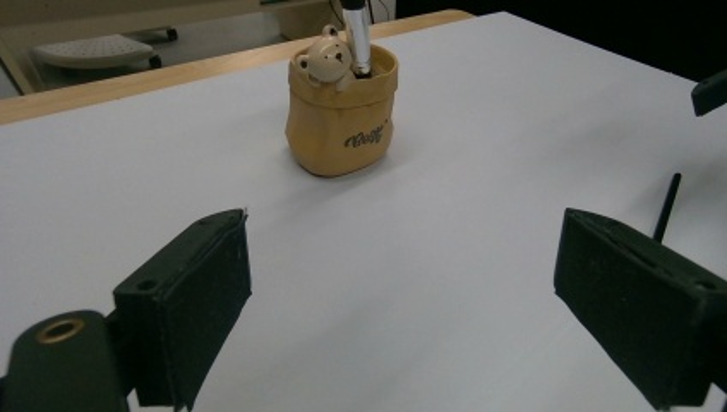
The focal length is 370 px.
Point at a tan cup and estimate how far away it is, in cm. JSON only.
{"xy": [340, 127], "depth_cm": 25.8}
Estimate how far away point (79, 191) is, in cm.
26.3
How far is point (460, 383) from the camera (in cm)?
18.3
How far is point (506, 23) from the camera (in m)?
0.593
